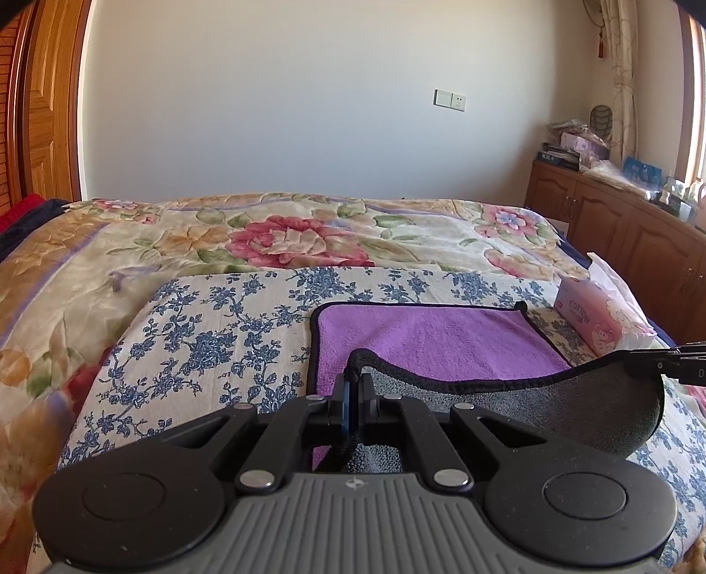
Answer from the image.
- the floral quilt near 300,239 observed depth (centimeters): 62.4
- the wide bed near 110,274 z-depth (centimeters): 42.1
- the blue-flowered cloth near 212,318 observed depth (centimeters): 34.1
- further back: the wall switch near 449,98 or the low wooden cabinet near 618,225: wall switch
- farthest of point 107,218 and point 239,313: point 107,218
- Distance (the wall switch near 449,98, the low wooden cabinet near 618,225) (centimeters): 100.3
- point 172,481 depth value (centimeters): 5.3
